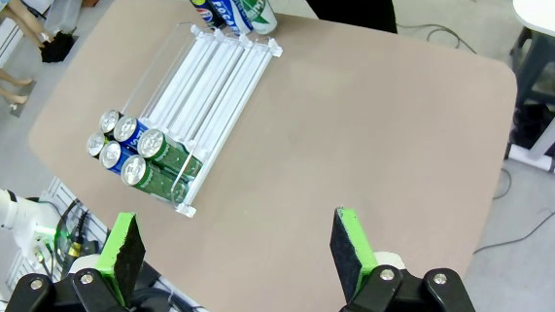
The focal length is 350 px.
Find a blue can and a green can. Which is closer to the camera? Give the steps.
Blue can: pixel (225, 3), depth ≈ 70.5 cm
Green can: pixel (141, 175), depth ≈ 54.2 cm
Comparison: 54.2 < 70.5
Closer to the camera: green can
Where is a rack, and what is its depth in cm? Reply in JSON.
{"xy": [195, 88], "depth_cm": 76.7}
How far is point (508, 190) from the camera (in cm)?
112.4
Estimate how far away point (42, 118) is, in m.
1.018
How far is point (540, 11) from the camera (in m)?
0.512
